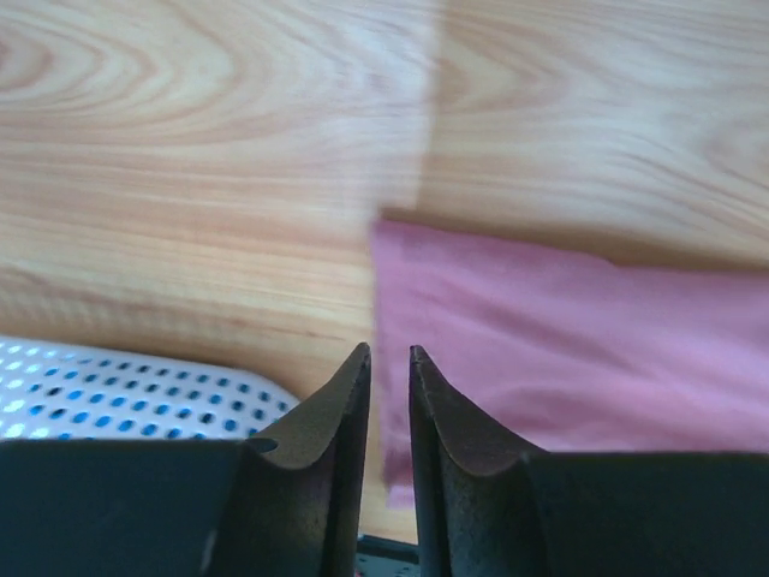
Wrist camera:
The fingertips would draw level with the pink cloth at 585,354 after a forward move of 3cm.
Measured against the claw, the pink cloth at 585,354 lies right.
